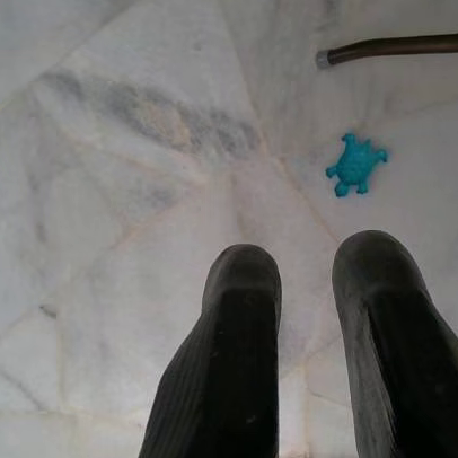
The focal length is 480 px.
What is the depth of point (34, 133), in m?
0.81
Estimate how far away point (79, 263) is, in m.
0.77
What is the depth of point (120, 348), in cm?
75.0
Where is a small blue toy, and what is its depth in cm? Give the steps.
Position in the image: (354, 165)
Edges: (336, 194), (371, 139)
Span in the image = √((371 − 336)² + (194 − 139)²) = 65 px
Actual span ≈ 9.4 cm
Depth = focal length × actual span / span in the image = 480 × 9.4 / 65 = 69.4 cm
